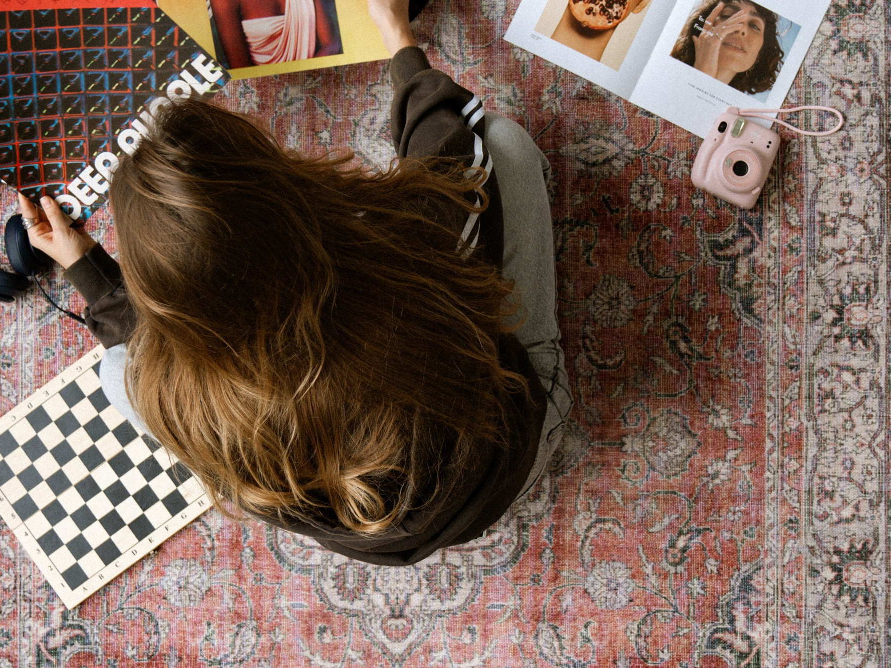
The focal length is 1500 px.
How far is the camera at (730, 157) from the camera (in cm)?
219.9
